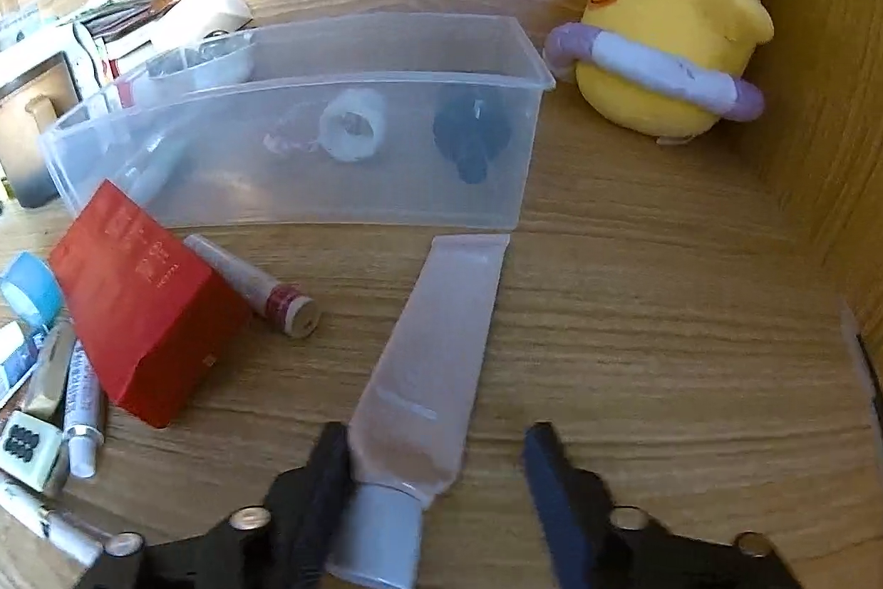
1. How wide is the tube where the fingers would close on it? [centimetres] Roughly is fine. Don't use digits.
Three centimetres.
2. dist the tube near (435, 352) to the bin near (316, 89)? [centimetres] Roughly is fine. Don't use digits.
Eleven centimetres.
3. distance camera the tube
[centimetres] Roughly is fine. Don't use digits.
Fourteen centimetres.
